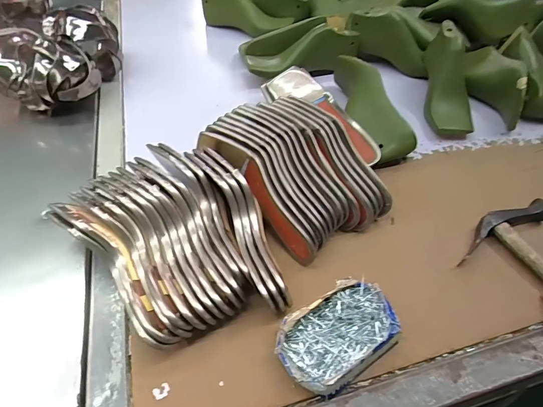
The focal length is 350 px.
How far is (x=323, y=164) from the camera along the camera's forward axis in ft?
1.572

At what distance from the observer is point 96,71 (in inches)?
23.47

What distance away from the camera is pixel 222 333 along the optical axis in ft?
1.253

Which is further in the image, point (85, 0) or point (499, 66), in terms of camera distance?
point (85, 0)

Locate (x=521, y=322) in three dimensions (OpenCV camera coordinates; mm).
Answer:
(302, 144, 423)

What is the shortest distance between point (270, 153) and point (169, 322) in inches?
9.52

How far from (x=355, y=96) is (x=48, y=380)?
0.567 meters

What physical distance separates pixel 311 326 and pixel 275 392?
0.075m

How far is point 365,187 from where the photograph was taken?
46.8 cm

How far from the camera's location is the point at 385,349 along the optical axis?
36.2cm

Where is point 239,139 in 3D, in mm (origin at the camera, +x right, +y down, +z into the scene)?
(-44, -88, 477)

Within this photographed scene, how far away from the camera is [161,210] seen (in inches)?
16.10

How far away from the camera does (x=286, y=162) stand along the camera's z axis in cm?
46.9

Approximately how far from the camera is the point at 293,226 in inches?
16.60

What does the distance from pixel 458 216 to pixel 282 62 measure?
44.7 cm

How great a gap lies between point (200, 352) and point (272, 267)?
0.116 meters

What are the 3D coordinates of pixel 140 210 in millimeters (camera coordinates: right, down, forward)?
(-150, 8, 400)

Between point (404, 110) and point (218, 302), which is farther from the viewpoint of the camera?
point (404, 110)

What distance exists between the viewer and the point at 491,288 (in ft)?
1.489

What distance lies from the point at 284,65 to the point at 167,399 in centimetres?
55.3

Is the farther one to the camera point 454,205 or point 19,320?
point 454,205

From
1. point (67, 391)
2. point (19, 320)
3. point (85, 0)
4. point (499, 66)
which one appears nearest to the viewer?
point (67, 391)

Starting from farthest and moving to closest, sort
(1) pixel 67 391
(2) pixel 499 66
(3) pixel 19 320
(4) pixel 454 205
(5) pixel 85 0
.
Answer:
(5) pixel 85 0 → (4) pixel 454 205 → (2) pixel 499 66 → (3) pixel 19 320 → (1) pixel 67 391
